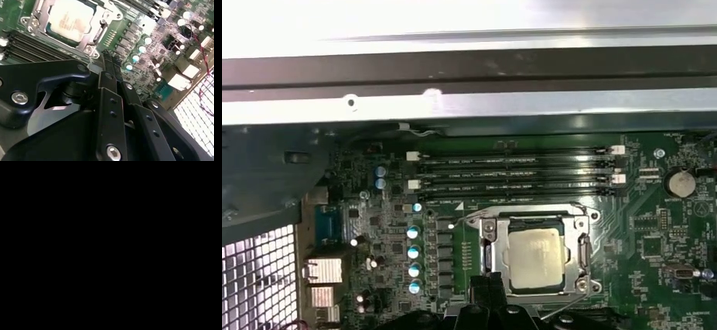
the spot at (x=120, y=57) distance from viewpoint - 237 mm.
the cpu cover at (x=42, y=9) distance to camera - 194 mm.
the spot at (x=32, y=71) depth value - 86 mm.
